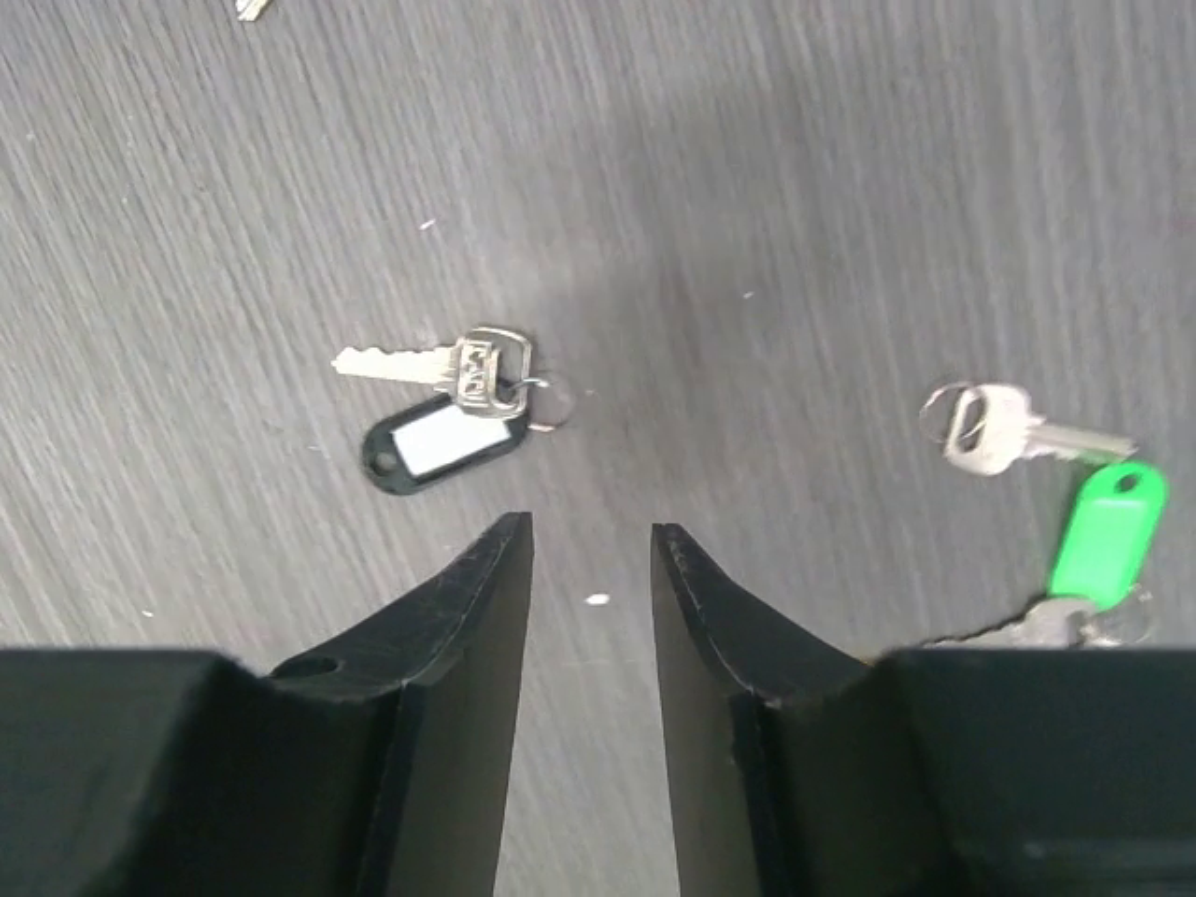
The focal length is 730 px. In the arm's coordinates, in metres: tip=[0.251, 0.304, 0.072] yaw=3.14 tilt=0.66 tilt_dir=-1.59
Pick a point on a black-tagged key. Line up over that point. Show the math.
Black-tagged key: at (425, 443)
Going straight down, the gripper lands at: (588, 468)
Error right in the image ≈ -0.045 m
Error up in the image ≈ 0.007 m
Image right, in the arm's axes = (cos(yaw), sin(yaw)) = (cos(3.14), sin(3.14)) = (-1.000, 0.002)
Image up, in the arm's axes = (-sin(yaw), cos(yaw)) = (-0.002, -1.000)
Move = error right × image right + error up × image up = -0.045 × (-1.000, 0.002) + 0.007 × (-0.002, -1.000) = (0.045, -0.007) m
Goal = tip + move = (0.251, 0.304) + (0.045, -0.007) = (0.296, 0.297) m
Distance to move = √(0.045² + (-0.007)²) = 0.046 m
Lined up before moving (within 0.02 m)? 0.046 ≥ 0.02, so no
